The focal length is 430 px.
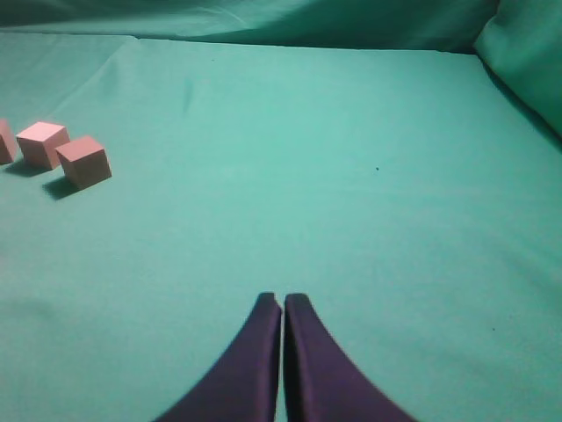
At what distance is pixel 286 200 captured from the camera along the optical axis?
1.169ft

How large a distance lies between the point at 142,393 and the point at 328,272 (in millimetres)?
136

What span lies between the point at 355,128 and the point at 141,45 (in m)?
0.387

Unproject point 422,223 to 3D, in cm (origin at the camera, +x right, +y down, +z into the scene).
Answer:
(11.0, 2.2, 34.0)

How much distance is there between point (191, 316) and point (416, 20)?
0.570 m

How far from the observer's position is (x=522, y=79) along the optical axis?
510 mm

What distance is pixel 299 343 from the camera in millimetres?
88

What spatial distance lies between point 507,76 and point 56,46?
637mm

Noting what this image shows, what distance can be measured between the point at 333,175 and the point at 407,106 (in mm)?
172

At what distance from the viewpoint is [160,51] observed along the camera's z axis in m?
0.640

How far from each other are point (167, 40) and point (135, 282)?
19.91 inches

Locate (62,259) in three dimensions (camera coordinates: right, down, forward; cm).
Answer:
(-15.0, 4.4, 29.5)

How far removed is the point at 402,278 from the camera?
29.5cm

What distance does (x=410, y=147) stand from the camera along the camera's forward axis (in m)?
0.432

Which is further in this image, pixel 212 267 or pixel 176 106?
pixel 176 106

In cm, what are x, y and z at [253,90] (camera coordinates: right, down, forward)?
(-3.7, -13.0, 53.5)

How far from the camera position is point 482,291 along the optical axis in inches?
11.28

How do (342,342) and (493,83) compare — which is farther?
(493,83)

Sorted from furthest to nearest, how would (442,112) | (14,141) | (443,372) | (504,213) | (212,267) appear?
(442,112) → (14,141) → (504,213) → (212,267) → (443,372)

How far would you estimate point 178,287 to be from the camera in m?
0.282

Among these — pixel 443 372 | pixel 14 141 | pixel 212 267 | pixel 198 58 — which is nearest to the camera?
pixel 443 372

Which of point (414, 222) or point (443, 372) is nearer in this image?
point (443, 372)

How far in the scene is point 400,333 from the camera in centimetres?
26.0
